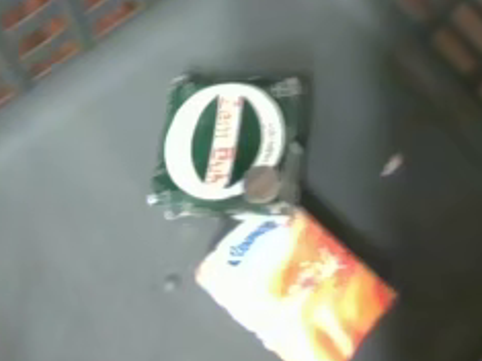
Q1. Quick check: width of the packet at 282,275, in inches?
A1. 3 in

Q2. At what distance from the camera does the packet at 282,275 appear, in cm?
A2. 29 cm

